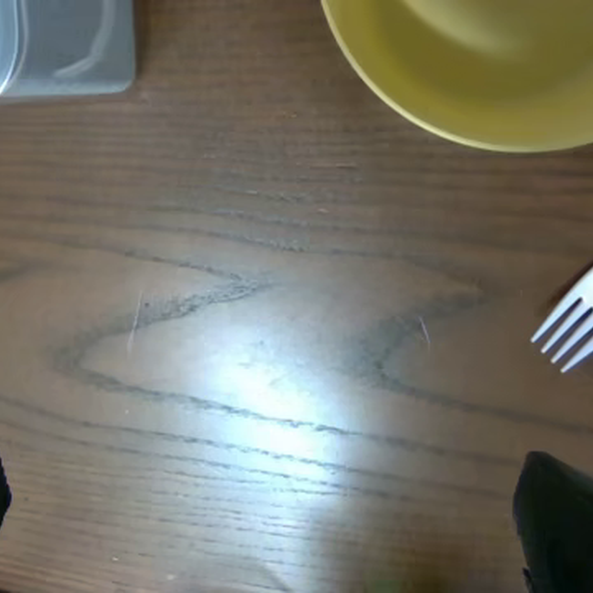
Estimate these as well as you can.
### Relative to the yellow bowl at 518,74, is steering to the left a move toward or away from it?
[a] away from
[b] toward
[a]

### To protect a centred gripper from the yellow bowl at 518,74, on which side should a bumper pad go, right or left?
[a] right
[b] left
[a]

